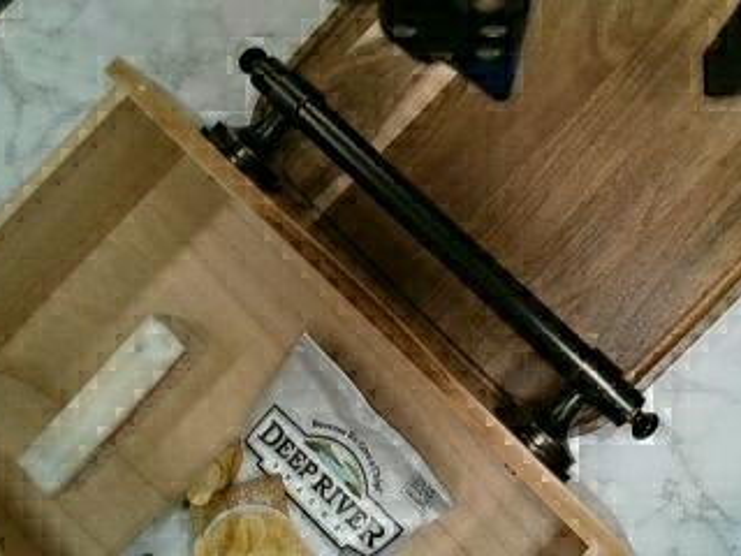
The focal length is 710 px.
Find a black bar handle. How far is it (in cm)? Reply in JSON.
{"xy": [443, 237], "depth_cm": 38.0}
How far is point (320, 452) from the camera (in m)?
0.400
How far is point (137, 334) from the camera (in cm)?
41.3
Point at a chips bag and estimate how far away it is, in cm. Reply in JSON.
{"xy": [325, 476], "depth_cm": 39.6}
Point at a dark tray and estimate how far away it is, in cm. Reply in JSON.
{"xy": [663, 198], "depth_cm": 44.0}
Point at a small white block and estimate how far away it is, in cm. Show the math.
Location: (100, 406)
Edge pixels: (87, 383), (126, 419)
Size in pixels = sqrt((126 - 87)**2 + (419 - 383)**2) = 53 px
Real size ~ 3.0 cm
Depth = focal length * real size / size in pixels = 710 * 3.0 / 53 = 40.2 cm
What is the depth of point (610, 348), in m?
0.435
